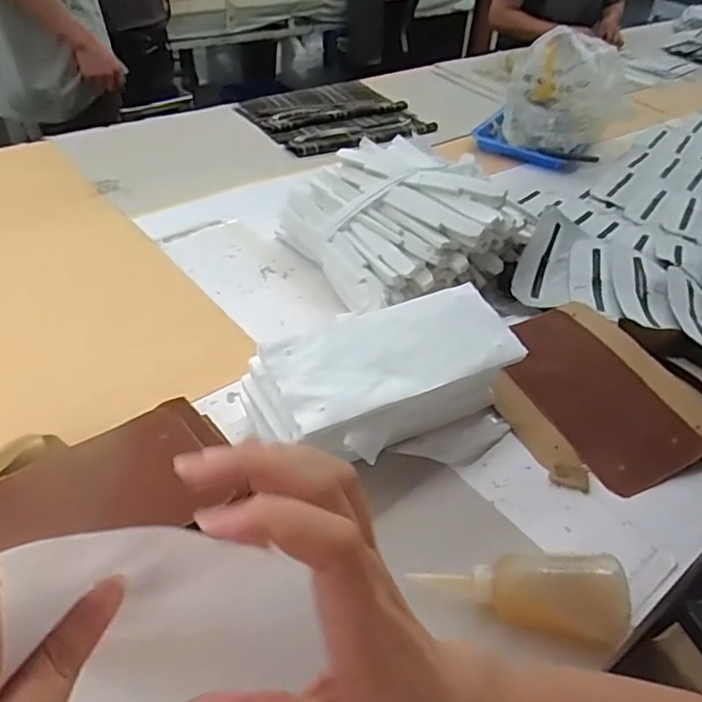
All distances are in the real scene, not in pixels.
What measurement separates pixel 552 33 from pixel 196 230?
0.799 m

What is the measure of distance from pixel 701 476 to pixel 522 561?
28.2cm

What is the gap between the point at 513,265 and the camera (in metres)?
0.845

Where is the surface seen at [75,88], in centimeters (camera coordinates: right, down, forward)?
(-63.3, -60.4, 138.0)

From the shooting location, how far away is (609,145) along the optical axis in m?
1.266

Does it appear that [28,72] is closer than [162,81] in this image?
Yes

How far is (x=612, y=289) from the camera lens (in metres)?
0.818

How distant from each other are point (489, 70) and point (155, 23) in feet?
3.228

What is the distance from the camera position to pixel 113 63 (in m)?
1.365

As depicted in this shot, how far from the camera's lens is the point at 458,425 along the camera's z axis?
64.8 cm

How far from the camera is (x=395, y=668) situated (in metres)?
0.210

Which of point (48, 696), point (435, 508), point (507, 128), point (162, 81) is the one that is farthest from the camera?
point (162, 81)

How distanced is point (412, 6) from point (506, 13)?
582mm

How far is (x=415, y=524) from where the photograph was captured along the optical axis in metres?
0.546

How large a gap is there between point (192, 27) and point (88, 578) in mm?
2376

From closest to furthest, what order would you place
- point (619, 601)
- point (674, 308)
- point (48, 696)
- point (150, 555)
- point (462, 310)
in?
1. point (48, 696)
2. point (150, 555)
3. point (619, 601)
4. point (462, 310)
5. point (674, 308)

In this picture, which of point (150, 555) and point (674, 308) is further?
point (674, 308)

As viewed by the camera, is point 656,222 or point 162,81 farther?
point 162,81

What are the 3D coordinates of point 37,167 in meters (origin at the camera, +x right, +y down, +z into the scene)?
(-0.531, -0.311, 1.015)

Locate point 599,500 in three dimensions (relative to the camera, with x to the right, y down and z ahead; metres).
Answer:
(0.248, 0.149, 0.600)

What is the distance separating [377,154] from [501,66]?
955 millimetres

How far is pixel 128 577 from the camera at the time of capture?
0.681ft

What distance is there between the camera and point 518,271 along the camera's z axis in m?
0.840
